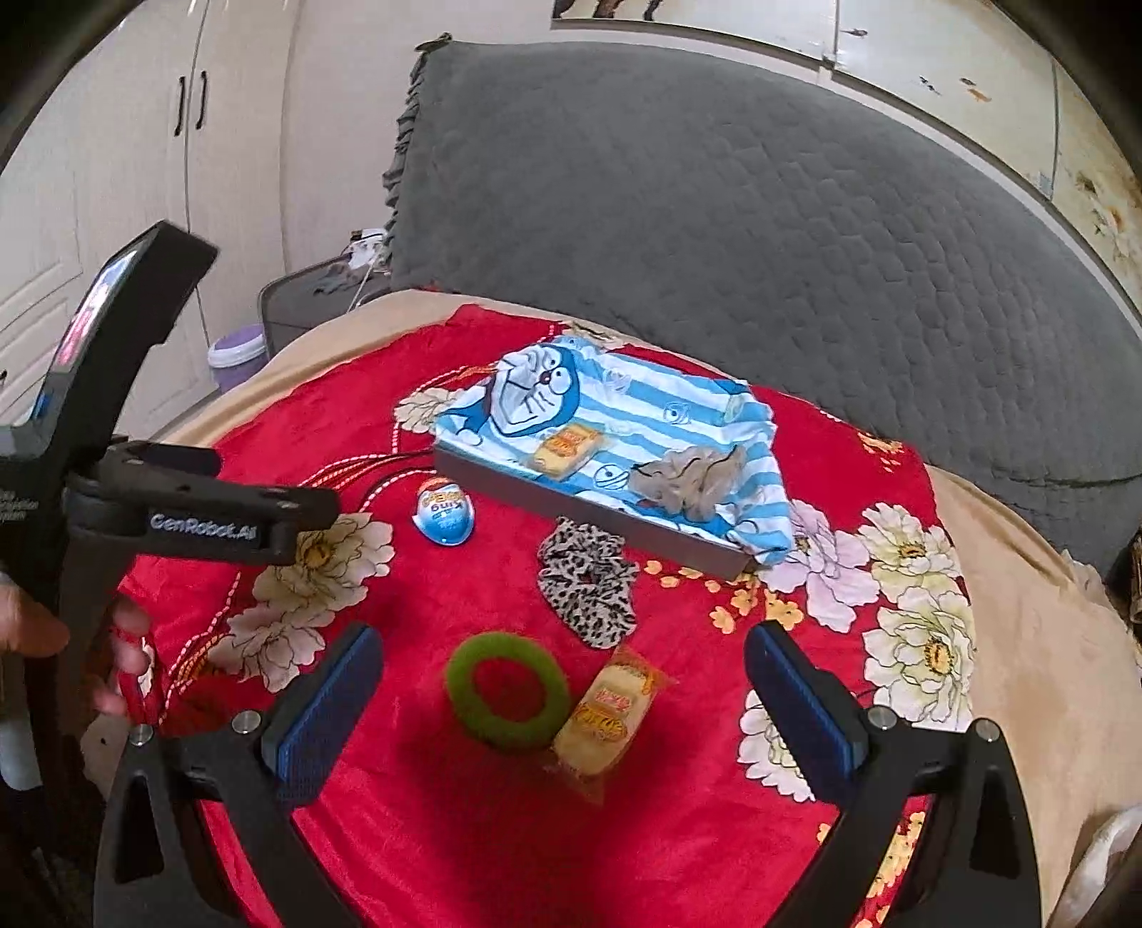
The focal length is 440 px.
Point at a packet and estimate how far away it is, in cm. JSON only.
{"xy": [600, 729], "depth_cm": 23.2}
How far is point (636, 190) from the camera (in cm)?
60.4
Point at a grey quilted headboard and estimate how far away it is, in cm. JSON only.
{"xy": [731, 214], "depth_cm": 57.3}
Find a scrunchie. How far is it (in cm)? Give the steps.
Location: (584, 575)
Edge pixels: (538, 581), (630, 585)
Span in the image = sqrt((630 - 538)^2 + (585 - 581)^2) = 92 px
Physical span: about 6.9 cm
Depth = focal length * physical span / span in the image = 440 * 6.9 / 92 = 33.0 cm
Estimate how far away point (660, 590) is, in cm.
34.1
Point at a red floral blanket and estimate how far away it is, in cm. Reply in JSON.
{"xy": [430, 826], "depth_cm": 18.9}
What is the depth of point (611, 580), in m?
0.312
